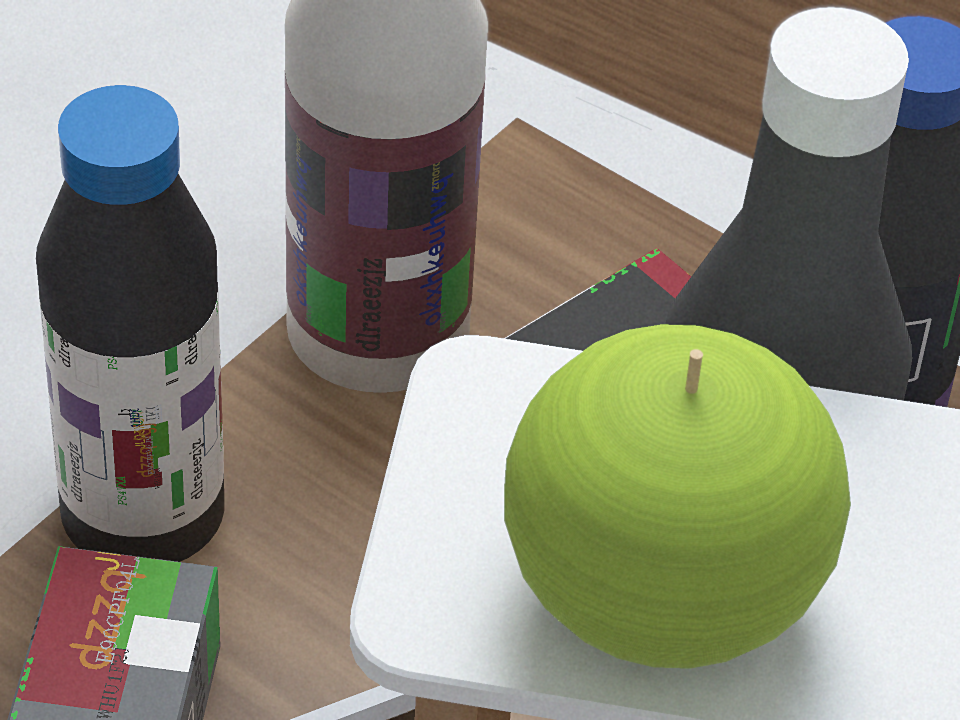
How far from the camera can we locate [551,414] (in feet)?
1.925

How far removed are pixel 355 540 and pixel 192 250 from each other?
0.122 meters

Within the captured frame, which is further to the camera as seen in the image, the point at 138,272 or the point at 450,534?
the point at 138,272

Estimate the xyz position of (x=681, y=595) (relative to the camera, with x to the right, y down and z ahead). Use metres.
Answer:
(0.039, 0.046, 0.573)

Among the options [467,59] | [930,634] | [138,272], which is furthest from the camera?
[467,59]

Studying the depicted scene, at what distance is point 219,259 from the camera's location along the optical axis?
2.996 feet

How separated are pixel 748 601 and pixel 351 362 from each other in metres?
0.310

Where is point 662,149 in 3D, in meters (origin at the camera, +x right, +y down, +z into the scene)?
(0.059, -0.068, 0.956)

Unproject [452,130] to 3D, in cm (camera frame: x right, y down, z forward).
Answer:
(-0.8, -6.3, 80.9)

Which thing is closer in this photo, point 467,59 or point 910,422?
point 910,422

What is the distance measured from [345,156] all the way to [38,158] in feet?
0.550

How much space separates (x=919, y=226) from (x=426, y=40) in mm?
140

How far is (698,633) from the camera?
1.901 feet

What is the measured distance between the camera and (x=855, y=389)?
68.7cm

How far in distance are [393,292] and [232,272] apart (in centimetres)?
8.2

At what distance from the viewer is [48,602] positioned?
773 mm

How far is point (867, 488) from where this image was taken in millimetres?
649

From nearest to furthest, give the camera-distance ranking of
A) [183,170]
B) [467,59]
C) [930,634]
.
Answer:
[930,634] → [467,59] → [183,170]

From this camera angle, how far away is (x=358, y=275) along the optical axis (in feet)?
2.761

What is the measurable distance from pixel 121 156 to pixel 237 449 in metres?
0.155

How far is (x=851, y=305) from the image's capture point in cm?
67.6

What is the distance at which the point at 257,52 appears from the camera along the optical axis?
979mm
